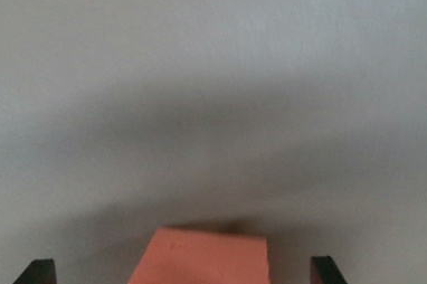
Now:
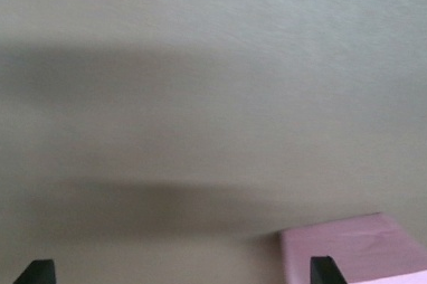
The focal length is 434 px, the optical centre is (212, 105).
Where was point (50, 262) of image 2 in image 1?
on the gripper
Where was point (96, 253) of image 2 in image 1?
out of view
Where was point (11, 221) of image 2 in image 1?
out of view
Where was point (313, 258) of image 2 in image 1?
on the gripper
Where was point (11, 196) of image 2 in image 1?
out of view
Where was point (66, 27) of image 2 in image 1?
out of view
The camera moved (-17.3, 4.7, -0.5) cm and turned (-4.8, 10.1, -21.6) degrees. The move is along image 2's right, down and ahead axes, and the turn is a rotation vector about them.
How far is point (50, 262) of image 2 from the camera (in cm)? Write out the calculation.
Match in image 1: it moves with the camera, so can't triangulate
Depth ≈ 14.6 cm
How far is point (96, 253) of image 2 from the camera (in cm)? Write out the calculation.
Match in image 1: out of view, so can't triangulate
Depth ≈ 24.1 cm
